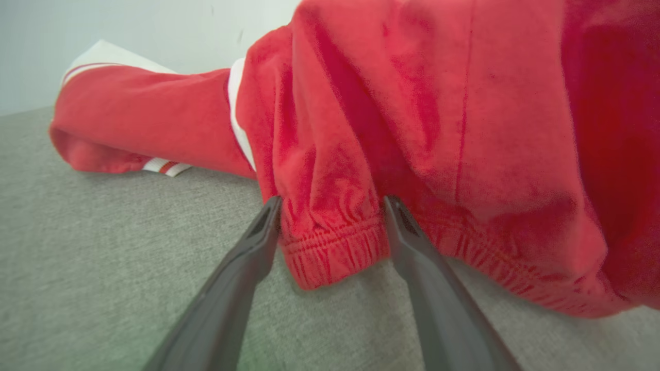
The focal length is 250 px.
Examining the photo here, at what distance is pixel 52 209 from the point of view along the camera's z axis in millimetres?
106

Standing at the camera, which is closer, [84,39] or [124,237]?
[124,237]

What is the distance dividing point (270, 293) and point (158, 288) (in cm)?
4.1

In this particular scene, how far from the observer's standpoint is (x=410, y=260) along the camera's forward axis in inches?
3.13

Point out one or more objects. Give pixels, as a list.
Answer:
- garment [412, 103]

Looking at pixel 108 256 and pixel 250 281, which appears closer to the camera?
pixel 250 281

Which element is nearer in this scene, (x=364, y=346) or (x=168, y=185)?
(x=364, y=346)

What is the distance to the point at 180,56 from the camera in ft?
1.197

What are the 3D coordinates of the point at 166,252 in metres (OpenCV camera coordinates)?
(-0.067, 0.023, 0.101)

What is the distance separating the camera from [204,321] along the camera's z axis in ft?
0.194

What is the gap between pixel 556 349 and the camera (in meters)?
0.100

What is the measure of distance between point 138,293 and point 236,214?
1.85 inches

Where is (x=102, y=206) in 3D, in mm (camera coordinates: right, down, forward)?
(-104, 5, 111)

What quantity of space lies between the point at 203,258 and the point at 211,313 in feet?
0.151

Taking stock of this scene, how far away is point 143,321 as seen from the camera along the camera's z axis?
0.084 m

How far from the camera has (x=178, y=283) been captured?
0.307ft

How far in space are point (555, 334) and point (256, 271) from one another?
13.0 cm

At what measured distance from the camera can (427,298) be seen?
0.068 meters
